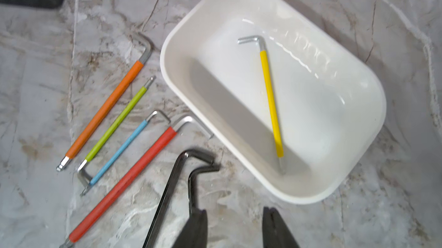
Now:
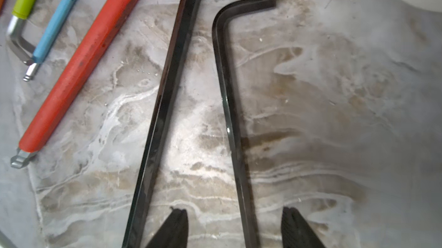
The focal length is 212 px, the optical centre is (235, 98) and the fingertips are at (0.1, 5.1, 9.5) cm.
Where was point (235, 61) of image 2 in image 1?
[198, 195]
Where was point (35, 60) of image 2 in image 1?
[90, 185]
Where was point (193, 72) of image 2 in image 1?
[176, 199]
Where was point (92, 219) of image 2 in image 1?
out of view
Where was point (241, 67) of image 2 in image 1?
[201, 198]
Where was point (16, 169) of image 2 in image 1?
out of view
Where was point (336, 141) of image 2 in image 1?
[246, 243]
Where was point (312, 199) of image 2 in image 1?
out of view
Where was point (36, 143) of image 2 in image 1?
[78, 236]
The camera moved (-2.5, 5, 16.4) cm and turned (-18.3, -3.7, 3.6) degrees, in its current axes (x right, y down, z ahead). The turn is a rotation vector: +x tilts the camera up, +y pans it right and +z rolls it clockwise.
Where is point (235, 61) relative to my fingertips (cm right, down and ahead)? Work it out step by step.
In image 1: (198, 195)
Lens distortion: small, but non-square pixels can throw off triangulation
Depth by eye ≈ 14.0 cm
Right of the camera = (x - centre x) × depth / focal length = (235 - 235) × 14.0 / 212 = 0.0 cm
Down from the camera = (y - centre y) × depth / focal length = (61 - 98) × 14.0 / 212 = -2.4 cm
Offset = (right, down, depth) - fingertips = (0.0, -2.4, 14.0) - (0.1, 5.1, 9.5) = (-0.1, -7.5, 4.5) cm
Between the fingers? no
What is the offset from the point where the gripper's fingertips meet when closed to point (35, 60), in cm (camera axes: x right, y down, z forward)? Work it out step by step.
In image 1: (90, 185)
Lens distortion: small
Without the rotation = (90, 185) rotated by (18.3, 3.7, -3.6) degrees = (122, 118)
Parallax in x = 122 - 35 = 87 px
Pixels from centre = 122 - 235 = -113 px
Depth = (focal length × move right - pixels from centre × move ahead) / parallax = (212 × (-2.5) - (-113) × 16.4) / 87 = (-530 - (-1853.2)) / 87 = 1323.2 / 87 = 15.2 cm
Right of the camera = (x - centre x) × depth / focal length = (35 - 235) × 15.2 / 212 = -14.3 cm
Down from the camera = (y - centre y) × depth / focal length = (60 - 98) × 15.2 / 212 = -2.7 cm
Offset = (right, down, depth) - fingertips = (-14.3, -2.7, 15.2) - (0.1, 5.1, 9.5) = (-14.4, -7.8, 5.7) cm
Between the fingers? no
